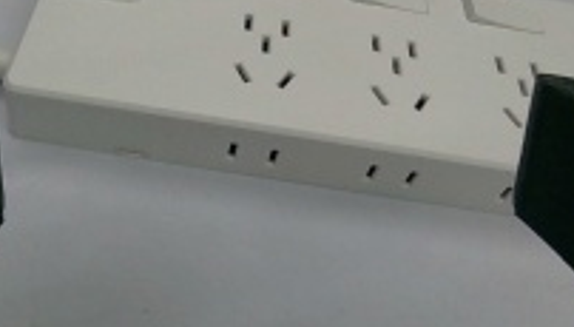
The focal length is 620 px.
[request] Which has more distance from the camera: pixel (169, 32) or pixel (419, 12)?
[reply] Probably pixel (419, 12).
[request] Which has more distance from the camera: pixel (561, 46) or pixel (461, 302)?
[reply] Probably pixel (561, 46).
[request] For this image, determine the depth of the white power strip near (313, 81).
[reply] I'd estimate 20 cm.
[request] Quick one: depth of pixel (421, 240)?
[reply] Roughly 20 cm from the viewpoint.
[request] Camera distance of pixel (274, 100)?
[reply] 19 cm from the camera.
[request] How far into the scene is pixel (302, 186), counting from the camera?
[reply] Its depth is about 20 cm.
